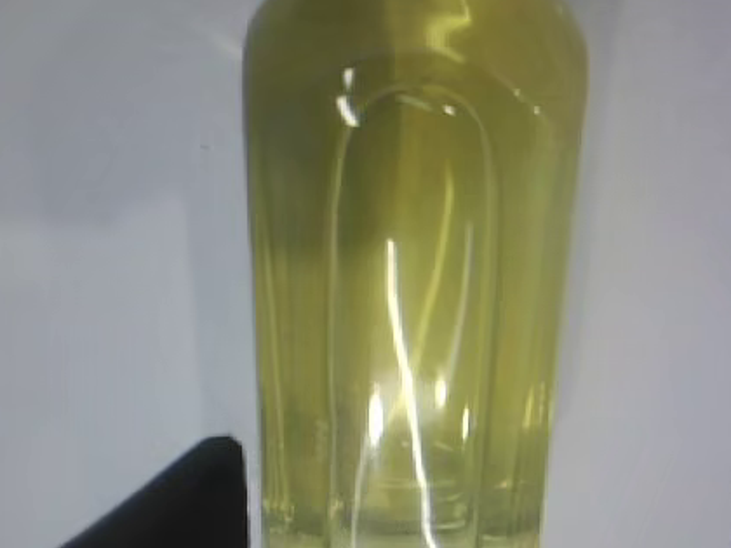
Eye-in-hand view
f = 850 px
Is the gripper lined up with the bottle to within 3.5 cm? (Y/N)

N

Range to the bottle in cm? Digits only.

13.8

